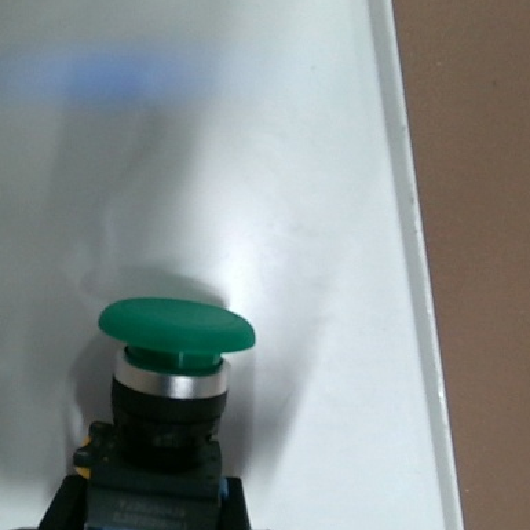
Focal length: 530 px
<question>how long is the green cap @ (174, 335)
In centimeters, please. Don't use digits.</question>
<answer>Four centimetres</answer>
